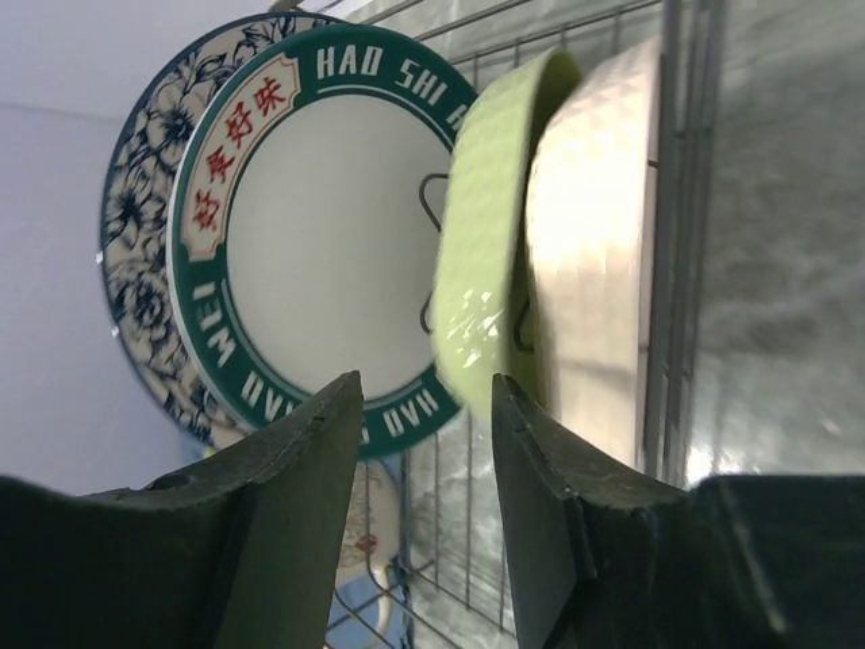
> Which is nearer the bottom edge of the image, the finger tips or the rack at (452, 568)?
The rack at (452, 568)
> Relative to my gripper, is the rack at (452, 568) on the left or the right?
Right
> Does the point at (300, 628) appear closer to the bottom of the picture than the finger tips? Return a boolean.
True
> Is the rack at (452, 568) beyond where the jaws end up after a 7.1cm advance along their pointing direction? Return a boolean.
False
